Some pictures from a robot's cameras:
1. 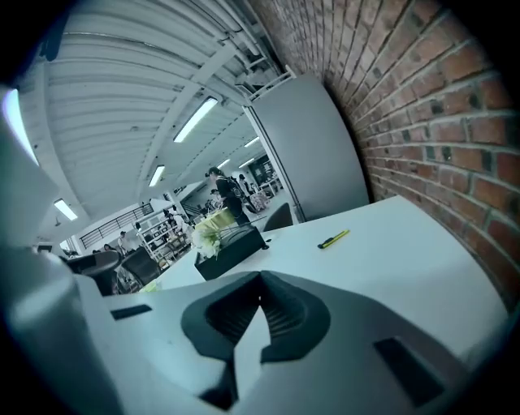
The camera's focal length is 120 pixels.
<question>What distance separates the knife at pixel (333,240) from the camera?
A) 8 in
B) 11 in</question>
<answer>B) 11 in</answer>
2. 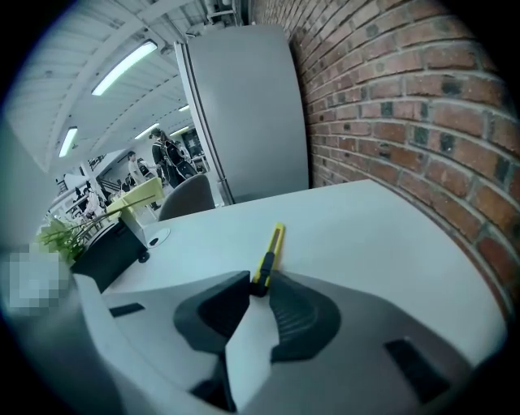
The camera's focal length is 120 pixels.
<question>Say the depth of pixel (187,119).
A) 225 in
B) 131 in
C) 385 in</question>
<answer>B) 131 in</answer>
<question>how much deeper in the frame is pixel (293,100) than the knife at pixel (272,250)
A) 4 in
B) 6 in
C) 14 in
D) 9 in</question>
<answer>C) 14 in</answer>
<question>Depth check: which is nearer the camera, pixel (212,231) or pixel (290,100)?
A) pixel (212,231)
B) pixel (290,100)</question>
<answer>A) pixel (212,231)</answer>
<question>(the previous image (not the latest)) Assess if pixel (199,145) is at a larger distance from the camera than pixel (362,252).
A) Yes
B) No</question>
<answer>A) Yes</answer>
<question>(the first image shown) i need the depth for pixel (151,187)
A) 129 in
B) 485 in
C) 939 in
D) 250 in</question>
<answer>A) 129 in</answer>
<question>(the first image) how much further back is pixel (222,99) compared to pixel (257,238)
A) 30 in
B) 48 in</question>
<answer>B) 48 in</answer>
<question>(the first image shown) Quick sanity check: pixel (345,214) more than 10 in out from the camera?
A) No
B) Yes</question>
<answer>B) Yes</answer>
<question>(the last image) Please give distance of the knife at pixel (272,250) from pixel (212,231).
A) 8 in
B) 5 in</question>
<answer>B) 5 in</answer>
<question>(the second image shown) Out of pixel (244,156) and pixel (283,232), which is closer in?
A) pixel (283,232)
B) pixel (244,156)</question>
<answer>A) pixel (283,232)</answer>
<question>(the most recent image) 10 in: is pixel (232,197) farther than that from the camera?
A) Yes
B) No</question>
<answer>A) Yes</answer>
